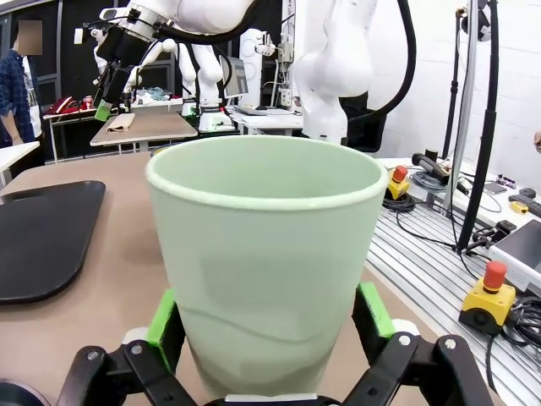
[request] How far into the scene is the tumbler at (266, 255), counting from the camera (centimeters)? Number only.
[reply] 7.5
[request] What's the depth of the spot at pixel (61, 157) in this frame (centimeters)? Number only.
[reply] 363.7
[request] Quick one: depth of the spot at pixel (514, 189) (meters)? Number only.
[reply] 0.952
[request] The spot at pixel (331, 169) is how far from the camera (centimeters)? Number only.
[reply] 12.7
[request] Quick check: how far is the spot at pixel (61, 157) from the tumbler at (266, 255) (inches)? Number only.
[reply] 185.5
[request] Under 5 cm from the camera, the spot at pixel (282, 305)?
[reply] Nope
